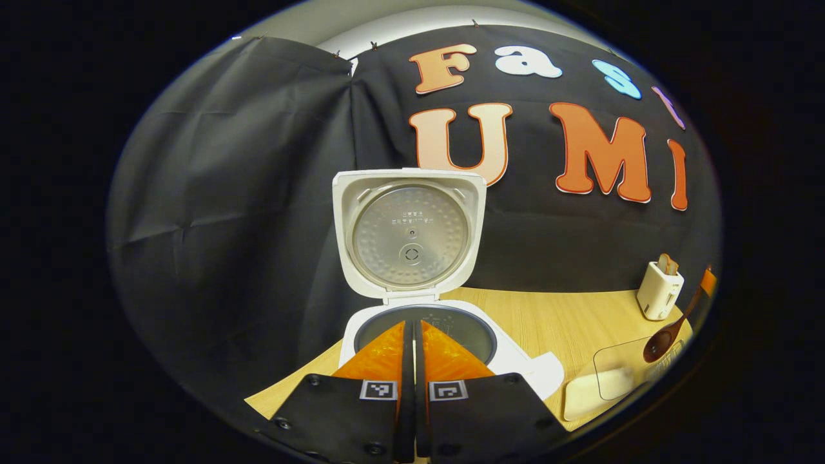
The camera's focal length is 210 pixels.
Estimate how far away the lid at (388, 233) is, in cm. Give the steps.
Physical size ≈ 23.7 cm
Edges: (336, 236), (481, 230)
Size in the image = sqrt((481 - 336)^2 + (236 - 230)^2) = 145 px
Depth = focal length * physical size / size in the image = 210 * 23.7 / 145 = 34.3 cm
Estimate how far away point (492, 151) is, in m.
0.51
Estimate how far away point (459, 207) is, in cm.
32.5
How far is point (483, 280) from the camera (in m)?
0.67
